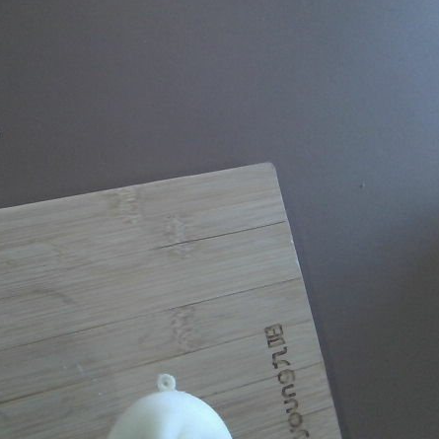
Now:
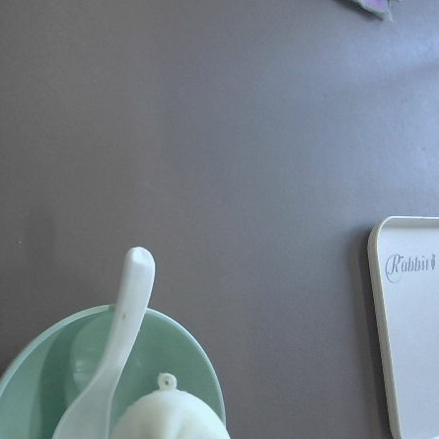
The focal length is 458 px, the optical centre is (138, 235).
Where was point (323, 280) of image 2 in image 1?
out of view
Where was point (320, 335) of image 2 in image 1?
out of view
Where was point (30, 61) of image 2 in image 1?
out of view
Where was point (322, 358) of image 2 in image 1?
out of view
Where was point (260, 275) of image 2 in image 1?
out of view
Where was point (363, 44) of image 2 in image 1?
out of view
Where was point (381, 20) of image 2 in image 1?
out of view
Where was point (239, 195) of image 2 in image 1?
out of view
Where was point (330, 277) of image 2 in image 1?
out of view
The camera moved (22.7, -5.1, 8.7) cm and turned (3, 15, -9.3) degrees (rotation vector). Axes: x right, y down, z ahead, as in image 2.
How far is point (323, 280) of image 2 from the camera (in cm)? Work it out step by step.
Match in image 1: out of view, so can't triangulate
Depth by eye ≈ 40.0 cm
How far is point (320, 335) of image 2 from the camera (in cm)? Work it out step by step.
Match in image 1: out of view, so can't triangulate
Depth by eye ≈ 38.9 cm
